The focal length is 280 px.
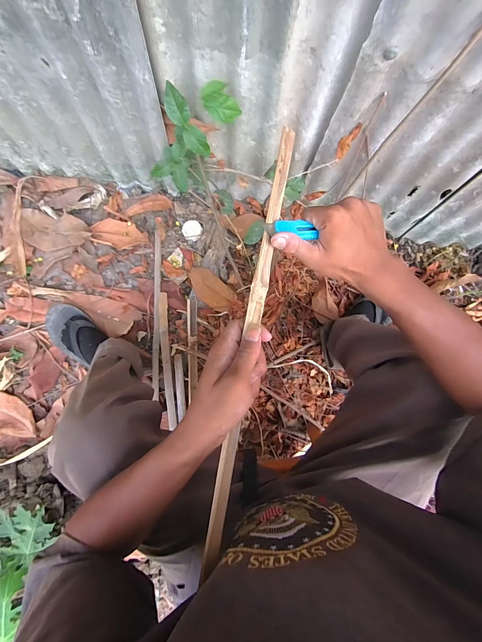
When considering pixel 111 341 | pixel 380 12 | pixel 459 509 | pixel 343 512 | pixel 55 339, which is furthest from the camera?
pixel 55 339

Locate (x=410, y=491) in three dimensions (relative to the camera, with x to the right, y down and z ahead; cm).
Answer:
(23.9, 24.1, 39.3)

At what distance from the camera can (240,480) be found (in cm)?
46.4

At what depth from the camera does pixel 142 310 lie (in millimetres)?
783

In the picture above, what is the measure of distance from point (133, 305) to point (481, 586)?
0.791m

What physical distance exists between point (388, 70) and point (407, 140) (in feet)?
0.509

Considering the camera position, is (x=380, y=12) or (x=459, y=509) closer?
(x=459, y=509)

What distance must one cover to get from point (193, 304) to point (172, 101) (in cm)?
41.8

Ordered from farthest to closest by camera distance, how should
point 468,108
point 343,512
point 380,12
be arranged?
1. point 468,108
2. point 380,12
3. point 343,512

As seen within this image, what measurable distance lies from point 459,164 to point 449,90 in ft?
0.615

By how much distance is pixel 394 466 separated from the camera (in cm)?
39.5

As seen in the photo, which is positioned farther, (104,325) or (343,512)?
(104,325)

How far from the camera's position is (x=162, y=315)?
2.489ft

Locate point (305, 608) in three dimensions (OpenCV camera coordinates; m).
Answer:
(0.049, 0.219, 0.212)

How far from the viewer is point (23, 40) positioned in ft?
1.548

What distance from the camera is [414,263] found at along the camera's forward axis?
870 mm

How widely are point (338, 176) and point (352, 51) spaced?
0.790 feet

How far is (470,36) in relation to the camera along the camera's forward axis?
396 mm

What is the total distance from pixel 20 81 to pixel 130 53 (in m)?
0.277

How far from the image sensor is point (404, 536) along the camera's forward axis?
266mm

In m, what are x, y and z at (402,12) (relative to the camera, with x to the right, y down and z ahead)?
(0.223, -0.428, 0.385)

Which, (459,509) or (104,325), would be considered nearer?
(459,509)

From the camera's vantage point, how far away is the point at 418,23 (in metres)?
0.398
